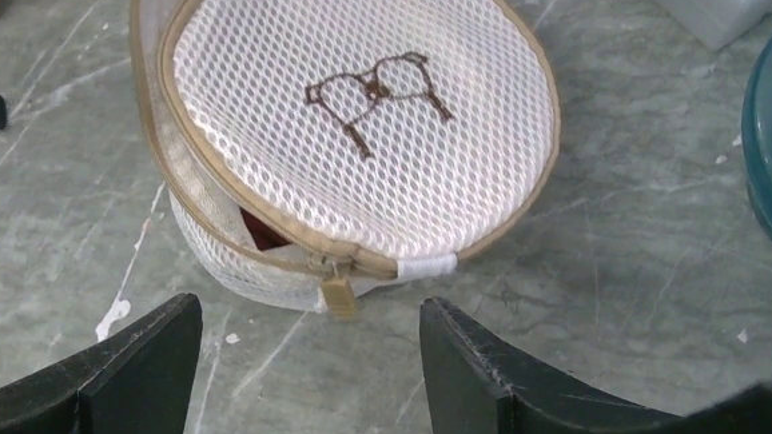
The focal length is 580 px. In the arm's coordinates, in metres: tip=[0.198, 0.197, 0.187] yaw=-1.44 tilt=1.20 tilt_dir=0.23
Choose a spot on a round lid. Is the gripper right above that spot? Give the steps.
Round lid: at (358, 80)
Where the gripper would land: (407, 370)
Offset right in the image ~ 0.002 m
Offset up in the image ~ 0.103 m
Image right, in the arm's axes = (cos(yaw), sin(yaw)) = (cos(-1.44), sin(-1.44)) = (0.130, -0.991)
Image up, in the arm's axes = (-sin(yaw), cos(yaw)) = (0.991, 0.130)
Move = offset right * image right + offset up * image up = 0.002 * (0.130, -0.991) + 0.103 * (0.991, 0.130) = (0.102, 0.011) m
Target = tip + move = (0.198, 0.197) + (0.102, 0.011) = (0.300, 0.208) m
Distance to move = sqrt(0.102**2 + 0.011**2) = 0.103 m
Lined up (within 0.02 m)? 0.103 >= 0.02, so no
